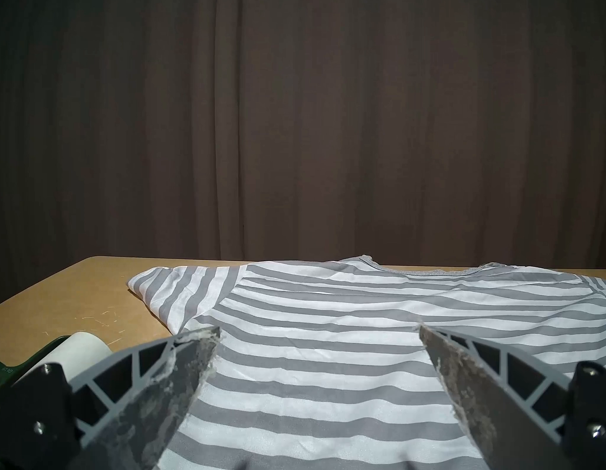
Query: Report the depth value at point column 164, row 158.
(A) 4890 mm
(B) 463 mm
(C) 2229 mm
(D) 1016 mm
Result: (D) 1016 mm
Query: How far back from the lens is point column 91, row 326?
(A) 597 mm
(B) 407 mm
(C) 877 mm
(D) 277 mm
Result: (D) 277 mm
Query: Please determine how far apart point column 164, row 158 and point column 147, row 156 are.
(A) 289 mm
(B) 67 mm
(C) 109 mm
(D) 178 mm
Result: (B) 67 mm
Query: What's the spatial distance between point column 603, row 317 and point column 277, row 75?
(A) 138 mm
(B) 1034 mm
(C) 270 mm
(D) 528 mm
Result: (B) 1034 mm
